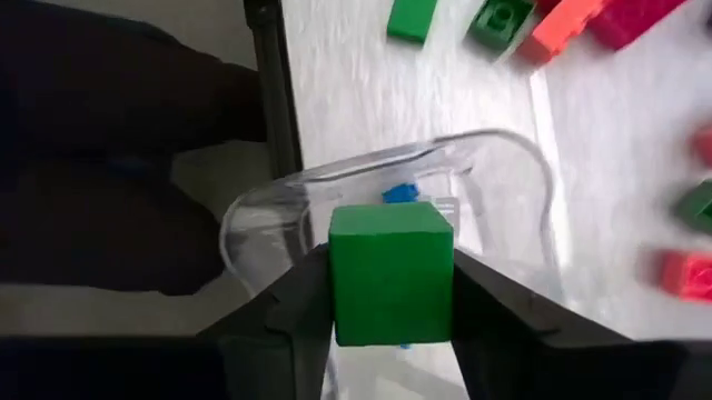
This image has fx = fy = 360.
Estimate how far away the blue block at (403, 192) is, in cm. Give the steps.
Real span: about 2.5 cm
Endpoints: (383, 194), (418, 191)
Apparent span = sqrt((418 - 383)^2 + (194 - 191)^2) = 35 px
Distance = focal length * real span / apparent span = 360 * 2.5 / 35 = 25.7 cm
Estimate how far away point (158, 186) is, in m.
0.614
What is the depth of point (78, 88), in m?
0.494
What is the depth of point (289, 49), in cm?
28.7
